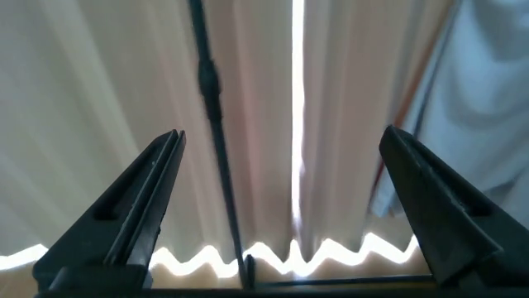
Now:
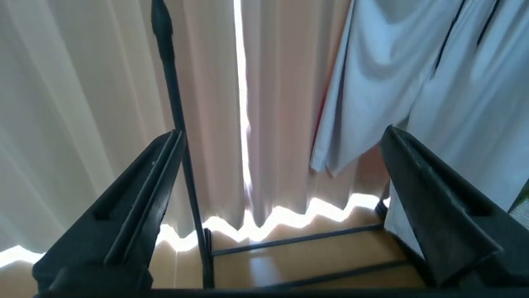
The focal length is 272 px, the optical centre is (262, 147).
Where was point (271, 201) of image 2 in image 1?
[321, 234]
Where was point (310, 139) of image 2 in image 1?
[372, 180]
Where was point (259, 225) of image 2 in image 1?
[306, 260]
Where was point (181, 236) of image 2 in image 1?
[225, 261]
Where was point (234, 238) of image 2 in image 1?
[278, 270]
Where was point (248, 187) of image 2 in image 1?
[297, 220]
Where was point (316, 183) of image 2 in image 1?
[373, 220]
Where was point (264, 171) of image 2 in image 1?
[315, 208]
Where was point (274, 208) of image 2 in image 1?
[323, 240]
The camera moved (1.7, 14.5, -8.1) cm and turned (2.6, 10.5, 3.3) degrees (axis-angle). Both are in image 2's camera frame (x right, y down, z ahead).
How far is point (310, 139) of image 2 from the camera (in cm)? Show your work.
Same point in image 1: (372, 180)
Lens distortion: small
With the camera's turn undone = (372, 180) rotated by (-2.6, -10.5, -3.3) degrees = (320, 186)
Parallax in y = 186 − 139 = 47 px
Pixels from centre = 186 − 147 = 39 px
Depth = (focal length × move down − pixels from centre × move ahead) / parallax = (272 × 14.5 − 39 × (-8.1)) / 47 = (3944 − (-315.9)) / 47 = 4259.9 / 47 = 90.6 cm
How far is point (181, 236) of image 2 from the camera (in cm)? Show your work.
Same point in image 1: (225, 261)
Lens distortion: small
With the camera's turn undone = (225, 261) rotated by (-2.6, -10.5, -3.3) degrees = (179, 285)
Parallax in y = 285 − 236 = 49 px
Pixels from centre = 285 − 147 = 138 px
Depth = (focal length × move down − pixels from centre × move ahead) / parallax = (272 × 14.5 − 138 × (-8.1)) / 49 = (3944 − (-1117.8)) / 49 = 5061.8 / 49 = 103.3 cm
